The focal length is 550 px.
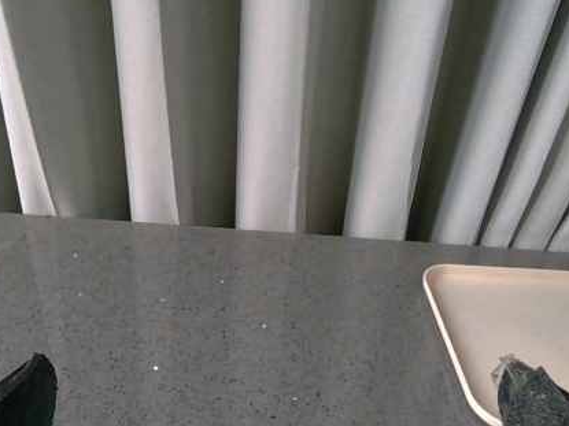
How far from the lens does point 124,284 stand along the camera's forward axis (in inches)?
21.32

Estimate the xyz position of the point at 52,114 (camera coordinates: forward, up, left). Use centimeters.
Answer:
(59.9, 11.1, 26.0)

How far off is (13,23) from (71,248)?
0.239 metres

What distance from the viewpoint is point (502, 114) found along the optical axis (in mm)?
582

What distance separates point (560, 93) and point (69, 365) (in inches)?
20.45

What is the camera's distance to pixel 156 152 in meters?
0.617

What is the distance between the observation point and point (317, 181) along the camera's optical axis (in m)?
0.661

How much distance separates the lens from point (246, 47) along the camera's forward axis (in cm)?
57.2

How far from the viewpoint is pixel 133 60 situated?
0.564m

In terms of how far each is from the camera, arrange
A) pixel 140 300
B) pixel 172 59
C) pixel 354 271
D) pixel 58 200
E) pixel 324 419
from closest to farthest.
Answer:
pixel 324 419, pixel 140 300, pixel 172 59, pixel 354 271, pixel 58 200

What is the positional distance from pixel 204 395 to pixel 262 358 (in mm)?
66

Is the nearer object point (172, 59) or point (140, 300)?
point (140, 300)

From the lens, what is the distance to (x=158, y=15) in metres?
0.533

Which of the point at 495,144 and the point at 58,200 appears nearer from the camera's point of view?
the point at 495,144

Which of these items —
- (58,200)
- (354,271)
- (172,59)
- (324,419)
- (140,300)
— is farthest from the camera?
(58,200)

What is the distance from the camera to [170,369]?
1.436ft

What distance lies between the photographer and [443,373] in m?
0.466

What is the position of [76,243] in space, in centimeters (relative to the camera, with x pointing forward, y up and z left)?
(60.8, -3.4, 24.0)

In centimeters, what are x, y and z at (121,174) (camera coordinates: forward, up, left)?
(68.7, 4.9, 20.9)

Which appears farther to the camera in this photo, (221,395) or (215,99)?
(215,99)

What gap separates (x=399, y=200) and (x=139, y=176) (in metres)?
0.304

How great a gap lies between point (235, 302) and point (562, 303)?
32.8 cm

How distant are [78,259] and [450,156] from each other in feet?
1.409
